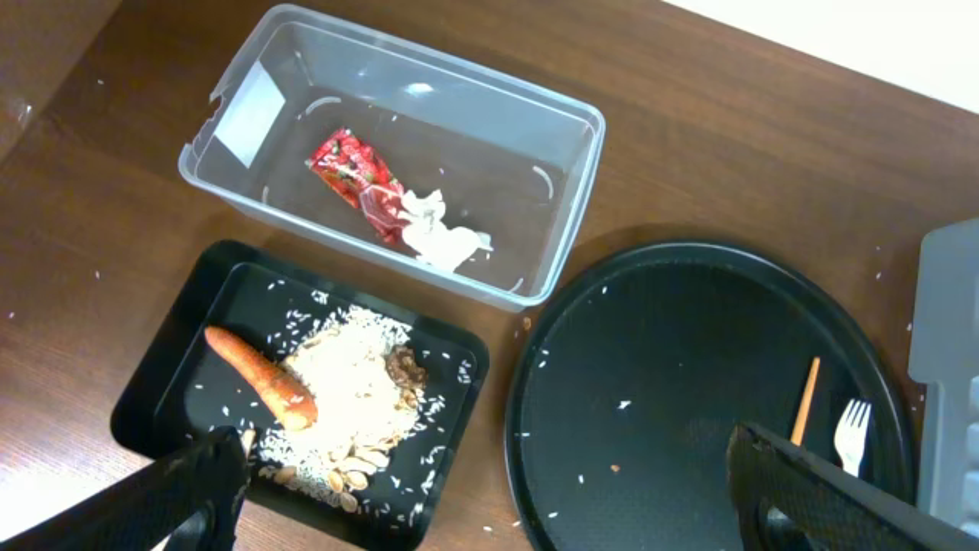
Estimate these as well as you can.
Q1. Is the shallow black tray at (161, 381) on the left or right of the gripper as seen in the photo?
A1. left

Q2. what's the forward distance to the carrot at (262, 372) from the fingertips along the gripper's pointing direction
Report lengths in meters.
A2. 0.273 m

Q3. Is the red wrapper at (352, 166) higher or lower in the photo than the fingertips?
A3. higher

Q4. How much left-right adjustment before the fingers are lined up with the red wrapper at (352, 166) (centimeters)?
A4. 13.7 cm left

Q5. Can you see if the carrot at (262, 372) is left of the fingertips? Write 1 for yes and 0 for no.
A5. 1

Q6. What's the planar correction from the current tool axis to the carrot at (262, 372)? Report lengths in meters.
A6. 0.196 m left; 0.188 m down

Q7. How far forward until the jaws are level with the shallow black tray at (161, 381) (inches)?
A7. 10.8 in

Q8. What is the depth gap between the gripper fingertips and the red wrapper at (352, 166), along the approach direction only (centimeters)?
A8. 41.9 cm

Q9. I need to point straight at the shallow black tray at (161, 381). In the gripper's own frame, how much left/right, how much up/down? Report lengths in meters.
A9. 0.288 m left; 0.199 m down

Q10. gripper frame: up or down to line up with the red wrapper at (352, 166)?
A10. down

